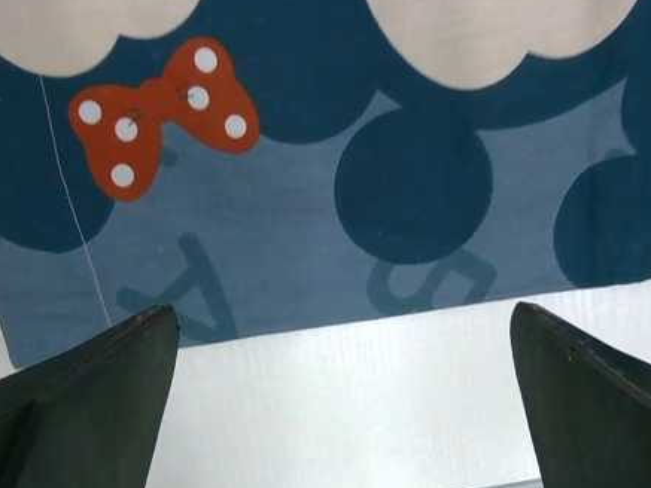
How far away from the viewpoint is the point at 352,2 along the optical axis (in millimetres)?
242

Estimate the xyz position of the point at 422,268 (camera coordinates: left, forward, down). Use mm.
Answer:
(-46, 275, 12)

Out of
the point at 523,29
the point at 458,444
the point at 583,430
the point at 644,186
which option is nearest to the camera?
the point at 583,430

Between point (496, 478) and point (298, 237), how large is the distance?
0.172 m

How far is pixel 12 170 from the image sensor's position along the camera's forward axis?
0.259 meters

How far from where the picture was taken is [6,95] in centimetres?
25.1

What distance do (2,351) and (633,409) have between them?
0.285m

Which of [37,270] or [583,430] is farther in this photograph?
[37,270]

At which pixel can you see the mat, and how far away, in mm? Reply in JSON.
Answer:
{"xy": [301, 214], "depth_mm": 267}

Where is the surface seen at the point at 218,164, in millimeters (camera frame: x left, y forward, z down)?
(48, 260, -35)

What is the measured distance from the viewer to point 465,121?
25.7cm

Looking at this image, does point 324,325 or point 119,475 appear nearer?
point 119,475

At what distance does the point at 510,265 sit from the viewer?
0.904 ft

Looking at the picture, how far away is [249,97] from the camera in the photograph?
0.829 feet

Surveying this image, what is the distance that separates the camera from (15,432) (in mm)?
79

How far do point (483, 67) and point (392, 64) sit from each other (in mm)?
40

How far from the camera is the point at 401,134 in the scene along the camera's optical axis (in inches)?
10.17

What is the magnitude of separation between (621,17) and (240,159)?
0.577 ft
